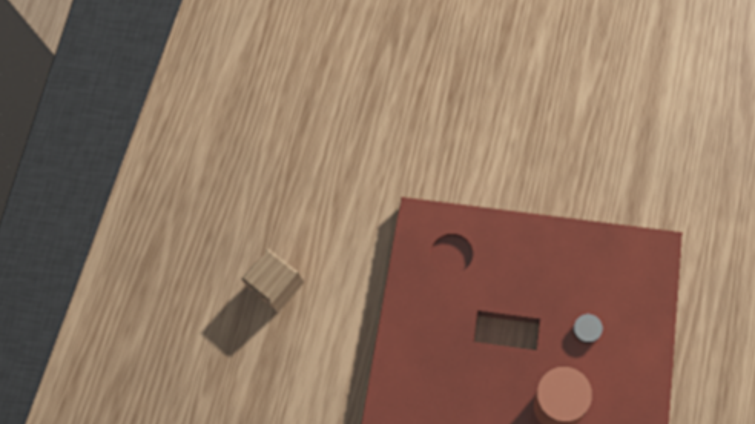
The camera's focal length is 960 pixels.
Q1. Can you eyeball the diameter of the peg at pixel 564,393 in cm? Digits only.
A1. 3

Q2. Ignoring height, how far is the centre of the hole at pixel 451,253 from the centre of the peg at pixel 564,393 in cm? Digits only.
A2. 11

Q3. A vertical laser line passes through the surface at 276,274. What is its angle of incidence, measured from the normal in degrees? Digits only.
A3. 0

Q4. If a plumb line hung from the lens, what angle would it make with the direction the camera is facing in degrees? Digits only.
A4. 21

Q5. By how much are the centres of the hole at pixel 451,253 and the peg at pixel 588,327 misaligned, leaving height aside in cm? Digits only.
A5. 9

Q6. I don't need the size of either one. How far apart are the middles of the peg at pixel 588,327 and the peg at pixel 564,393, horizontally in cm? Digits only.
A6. 5

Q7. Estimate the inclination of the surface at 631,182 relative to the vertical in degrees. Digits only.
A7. 90

